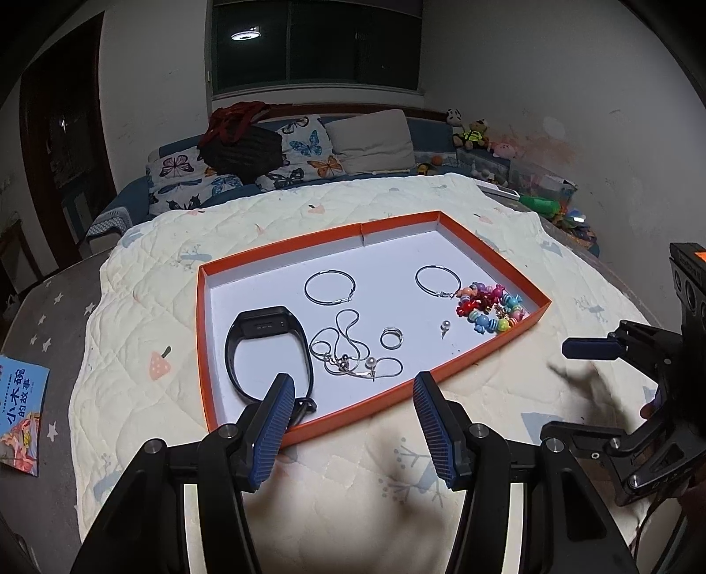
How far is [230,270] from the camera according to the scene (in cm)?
29.7

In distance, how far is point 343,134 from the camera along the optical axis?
1.59m

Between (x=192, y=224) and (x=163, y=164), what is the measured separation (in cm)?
161.6

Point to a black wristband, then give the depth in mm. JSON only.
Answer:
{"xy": [264, 340], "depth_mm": 247}

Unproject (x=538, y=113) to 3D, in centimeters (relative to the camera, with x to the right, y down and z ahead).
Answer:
(148.5, -155.7, 135.9)

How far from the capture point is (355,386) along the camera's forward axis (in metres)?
0.22

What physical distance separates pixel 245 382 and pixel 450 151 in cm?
257.6

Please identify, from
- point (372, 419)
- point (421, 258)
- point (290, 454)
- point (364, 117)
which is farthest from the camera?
point (364, 117)

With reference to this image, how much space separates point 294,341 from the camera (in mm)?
246

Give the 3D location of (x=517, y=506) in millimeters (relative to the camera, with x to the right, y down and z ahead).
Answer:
(122, 147, 133)

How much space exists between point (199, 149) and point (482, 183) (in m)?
1.71

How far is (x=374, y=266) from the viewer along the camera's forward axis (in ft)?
1.07

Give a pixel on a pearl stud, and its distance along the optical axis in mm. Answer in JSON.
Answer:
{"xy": [446, 326], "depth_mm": 256}

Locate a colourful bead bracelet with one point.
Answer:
(490, 309)

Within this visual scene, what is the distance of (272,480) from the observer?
0.16 metres

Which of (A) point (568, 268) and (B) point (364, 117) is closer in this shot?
(A) point (568, 268)

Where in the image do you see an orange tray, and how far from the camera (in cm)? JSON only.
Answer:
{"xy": [496, 259], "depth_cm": 30.4}

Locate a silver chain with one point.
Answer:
(348, 353)

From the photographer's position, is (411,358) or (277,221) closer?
(411,358)

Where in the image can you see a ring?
(392,337)

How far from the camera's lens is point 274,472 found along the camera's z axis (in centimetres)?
16.3

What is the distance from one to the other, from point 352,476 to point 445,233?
0.34m

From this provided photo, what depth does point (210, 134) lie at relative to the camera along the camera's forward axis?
1.31m
